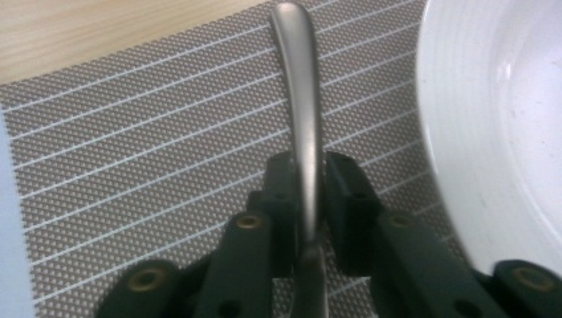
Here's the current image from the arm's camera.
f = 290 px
the slim metal utensil handle @ <301, 100> z distance from camera (cm):
10.5
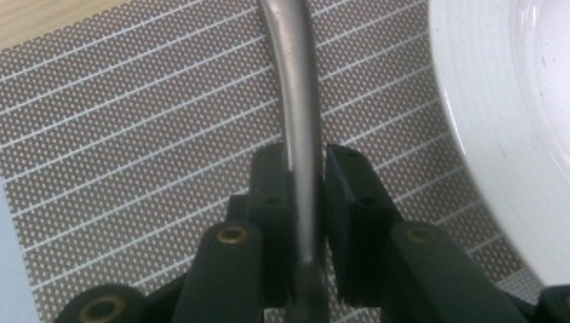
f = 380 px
the spot at pixel <59, 35> z distance from camera (cm):
13.7
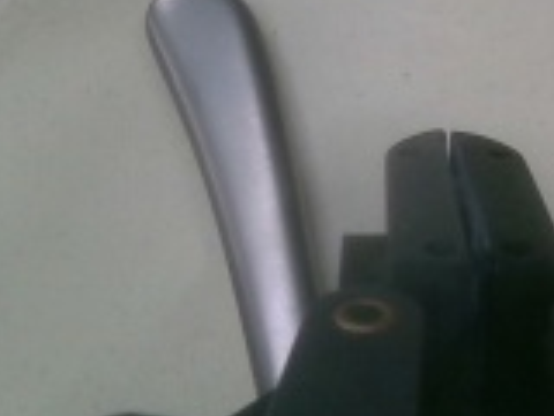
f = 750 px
the metal cutlery handle @ <233, 130> z distance from camera (cm):
13.1
